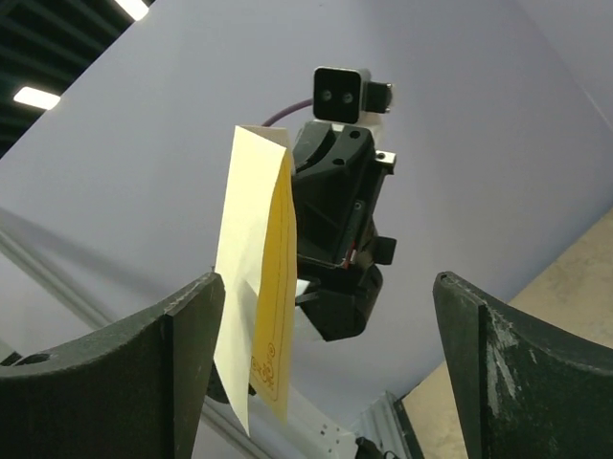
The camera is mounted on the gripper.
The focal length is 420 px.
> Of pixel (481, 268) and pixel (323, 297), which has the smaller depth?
pixel (323, 297)
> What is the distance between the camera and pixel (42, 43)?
2830 millimeters
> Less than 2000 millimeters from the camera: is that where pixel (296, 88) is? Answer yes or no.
yes
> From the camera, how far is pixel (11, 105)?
2966 millimeters
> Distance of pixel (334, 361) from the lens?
921 millimeters
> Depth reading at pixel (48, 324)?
1055 millimeters
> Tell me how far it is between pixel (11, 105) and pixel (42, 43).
489 millimeters
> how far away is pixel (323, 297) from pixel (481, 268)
601 millimeters
